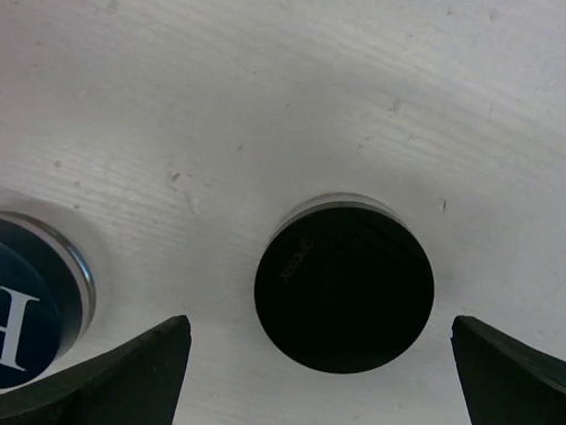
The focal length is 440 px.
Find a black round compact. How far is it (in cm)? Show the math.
Pixel: (344, 286)
Edges: (280, 225), (405, 350)
Size in the image = sqrt((405 - 280)^2 + (350 - 225)^2) = 177 px
Actual size ≈ 6.3 cm
Distance = focal length * actual size / size in the image = 440 * 6.3 / 177 = 15.7 cm
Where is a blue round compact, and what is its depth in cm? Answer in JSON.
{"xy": [9, 314], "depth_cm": 15.3}
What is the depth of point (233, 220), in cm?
17.0
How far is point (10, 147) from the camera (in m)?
0.160
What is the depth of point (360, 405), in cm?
19.7
